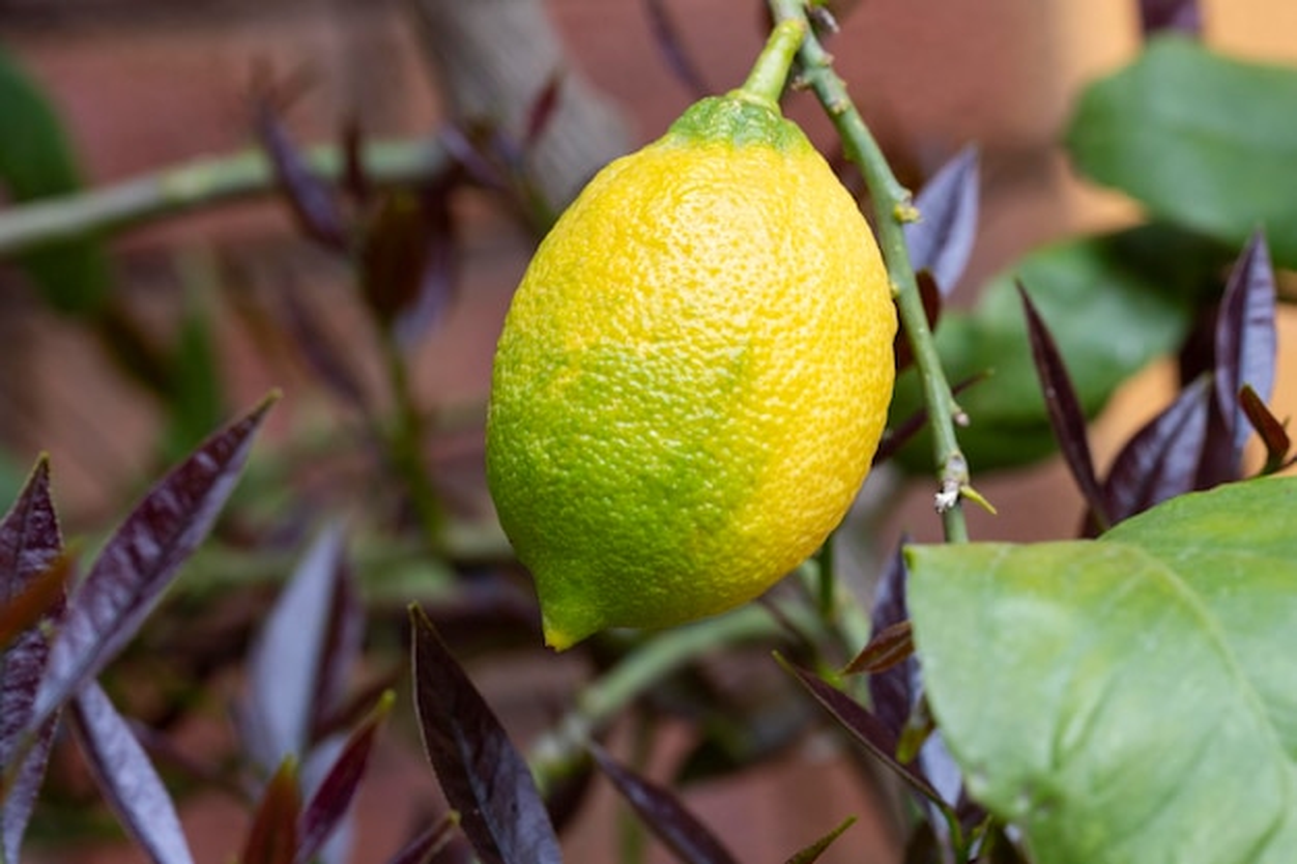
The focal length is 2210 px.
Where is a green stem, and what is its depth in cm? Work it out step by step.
Pixel: (639, 682)
Edge pixels: (531, 759), (759, 606)
Span in pixels = sqrt((759 - 531)^2 + (759 - 606)^2) = 275 px
Real span: about 5.9 cm
Distance = focal length * real span / span in pixels = 2210 * 5.9 / 275 = 47.4 cm
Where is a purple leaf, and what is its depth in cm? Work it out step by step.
Pixel: (141, 562)
Edge pixels: (34, 715), (274, 396)
Span in pixels = sqrt((274 - 34)^2 + (715 - 396)^2) = 399 px
Real span: about 5.7 cm
Distance = focal length * real span / span in pixels = 2210 * 5.7 / 399 = 31.6 cm
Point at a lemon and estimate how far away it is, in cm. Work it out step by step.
Pixel: (690, 378)
Edge pixels: (566, 647), (777, 112)
Span in pixels = sqrt((777 - 566)^2 + (647 - 112)^2) = 575 px
Real span: about 7.3 cm
Distance = focal length * real span / span in pixels = 2210 * 7.3 / 575 = 28.1 cm
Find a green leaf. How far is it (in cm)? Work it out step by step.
Pixel: (1086, 324)
Edge pixels: (900, 456), (1211, 241)
Span in pixels = sqrt((1211 - 900)^2 + (456 - 241)^2) = 378 px
Real span: about 7.9 cm
Distance = focal length * real span / span in pixels = 2210 * 7.9 / 378 = 46.2 cm
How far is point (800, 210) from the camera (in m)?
0.29
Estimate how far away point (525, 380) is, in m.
0.28
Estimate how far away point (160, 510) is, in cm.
31.6
